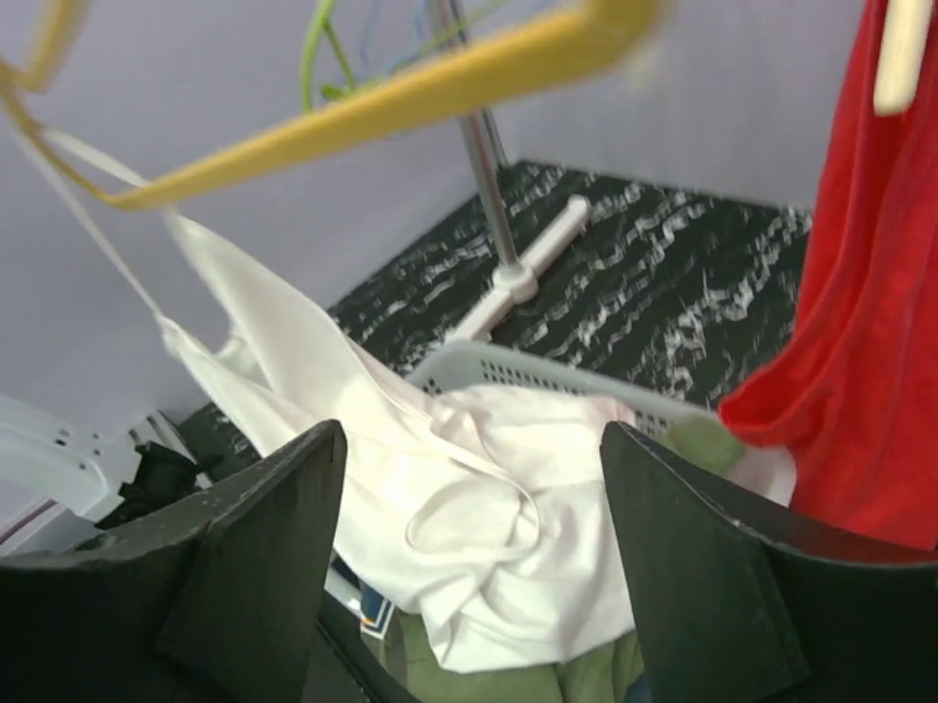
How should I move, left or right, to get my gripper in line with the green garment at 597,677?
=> right
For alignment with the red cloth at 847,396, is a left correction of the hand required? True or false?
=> False.
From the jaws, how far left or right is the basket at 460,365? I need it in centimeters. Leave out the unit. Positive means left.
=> +1.1
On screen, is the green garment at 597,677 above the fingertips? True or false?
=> False.
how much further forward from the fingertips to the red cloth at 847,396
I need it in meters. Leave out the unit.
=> 0.105
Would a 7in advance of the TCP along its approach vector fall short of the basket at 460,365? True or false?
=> True.
